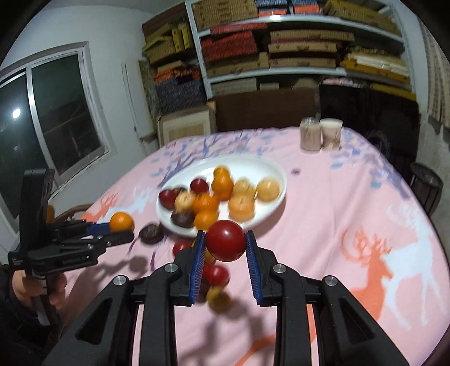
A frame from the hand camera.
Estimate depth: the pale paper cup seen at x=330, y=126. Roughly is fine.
Roughly 16 in.
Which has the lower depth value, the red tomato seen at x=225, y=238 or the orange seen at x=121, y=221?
The red tomato.
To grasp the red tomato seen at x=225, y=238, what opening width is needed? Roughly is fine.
Roughly 1 in.
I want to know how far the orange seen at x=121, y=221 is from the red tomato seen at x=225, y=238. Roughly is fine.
Roughly 6 in.
